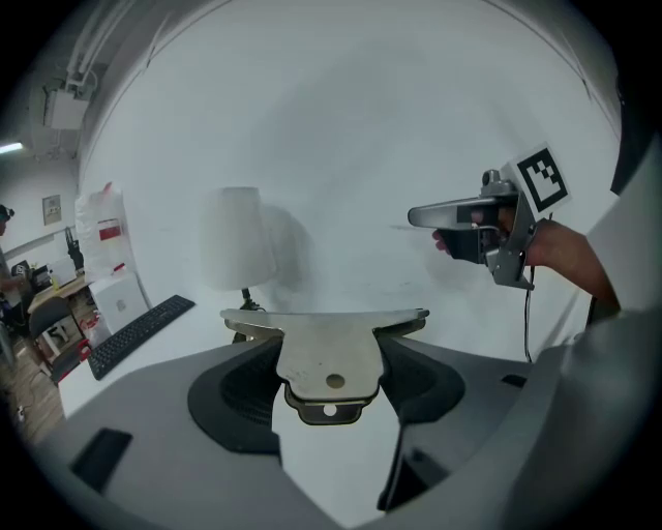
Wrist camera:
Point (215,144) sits 29.2 cm from the camera.
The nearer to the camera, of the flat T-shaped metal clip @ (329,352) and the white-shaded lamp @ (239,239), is the flat T-shaped metal clip.
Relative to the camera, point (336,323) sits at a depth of 9.3 cm.
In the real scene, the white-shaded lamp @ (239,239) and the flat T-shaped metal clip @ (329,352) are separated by 23.3 cm, point to point.
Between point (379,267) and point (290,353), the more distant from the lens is point (379,267).
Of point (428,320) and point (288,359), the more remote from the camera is point (428,320).
